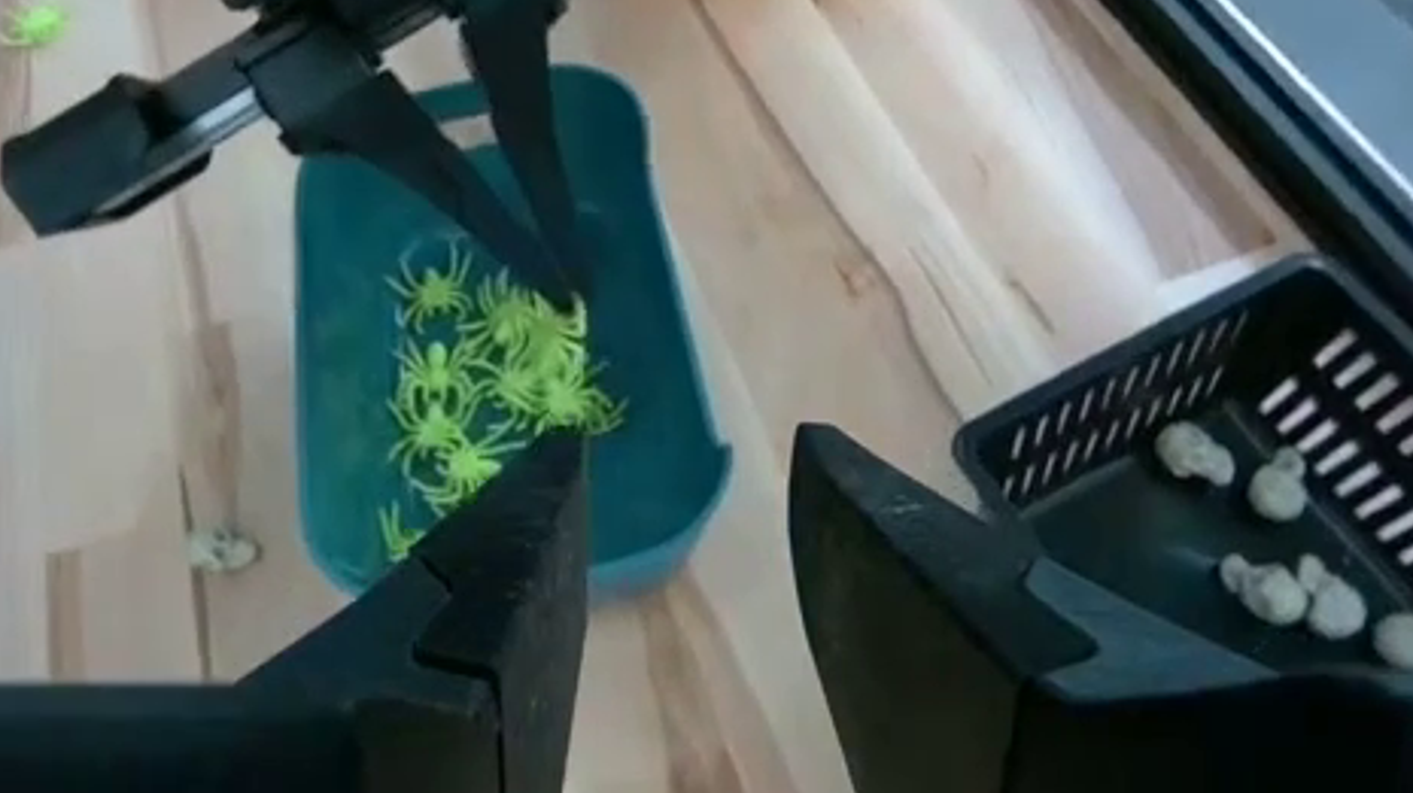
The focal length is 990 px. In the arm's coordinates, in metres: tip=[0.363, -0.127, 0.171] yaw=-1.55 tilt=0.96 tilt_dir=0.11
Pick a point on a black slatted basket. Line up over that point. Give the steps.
Black slatted basket: at (1104, 420)
Spot straight below the gripper: (741, 765)
Error right in the picture ≈ 0.100 m
Error up in the picture ≈ 0.076 m
Picture right, in the arm's axes = (cos(yaw), sin(yaw)) = (cos(-1.55), sin(-1.55)) = (0.021, -1.000)
Picture up, in the arm's axes = (-sin(yaw), cos(yaw)) = (1.000, 0.021)
Move = error right × picture right + error up × picture up = 0.100 × (0.021, -1.000) + 0.076 × (1.000, 0.021) = (0.078, -0.098) m
Target = tip + move = (0.363, -0.127) + (0.078, -0.098) = (0.441, -0.225) m
Length of the move = √(0.078² + (-0.098)²) = 0.125 m
Lined up before the move (within 0.02 m)? 0.125 ≥ 0.02, so no
